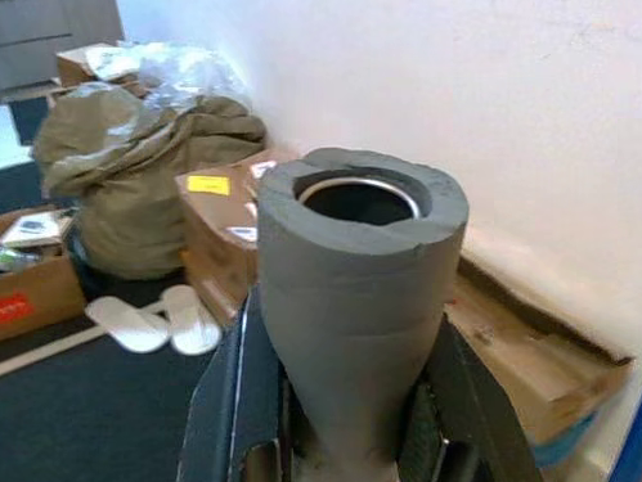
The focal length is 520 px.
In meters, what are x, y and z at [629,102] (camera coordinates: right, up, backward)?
(0.349, 0.158, -0.604)

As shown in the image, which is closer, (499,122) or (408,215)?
(408,215)

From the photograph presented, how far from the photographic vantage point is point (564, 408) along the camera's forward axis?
0.640 m

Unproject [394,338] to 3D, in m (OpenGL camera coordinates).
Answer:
(0.009, -0.012, -0.067)

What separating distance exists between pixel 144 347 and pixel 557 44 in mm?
968

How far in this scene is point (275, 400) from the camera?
69 millimetres

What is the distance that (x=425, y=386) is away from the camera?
0.245 ft

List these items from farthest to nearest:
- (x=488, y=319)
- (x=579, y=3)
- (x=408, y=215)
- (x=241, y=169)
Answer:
(x=241, y=169), (x=488, y=319), (x=579, y=3), (x=408, y=215)

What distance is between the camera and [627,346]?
0.716 metres

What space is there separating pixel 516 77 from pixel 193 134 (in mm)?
766

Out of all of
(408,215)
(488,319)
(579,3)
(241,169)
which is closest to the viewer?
(408,215)

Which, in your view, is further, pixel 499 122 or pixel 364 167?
pixel 499 122

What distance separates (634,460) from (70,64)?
1.660 metres

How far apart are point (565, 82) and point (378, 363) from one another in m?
0.690

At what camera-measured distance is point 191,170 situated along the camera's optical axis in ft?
4.036

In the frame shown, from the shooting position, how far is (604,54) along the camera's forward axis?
60.8 cm

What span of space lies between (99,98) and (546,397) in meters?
1.136

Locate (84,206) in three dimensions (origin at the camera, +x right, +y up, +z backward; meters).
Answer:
(-0.572, 0.084, -1.224)

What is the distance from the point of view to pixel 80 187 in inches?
46.02

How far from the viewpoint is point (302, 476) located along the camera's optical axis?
8.7 cm

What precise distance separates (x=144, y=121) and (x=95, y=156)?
0.544 ft

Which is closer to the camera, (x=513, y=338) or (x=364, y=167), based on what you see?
(x=364, y=167)

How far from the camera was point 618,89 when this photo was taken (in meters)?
0.609
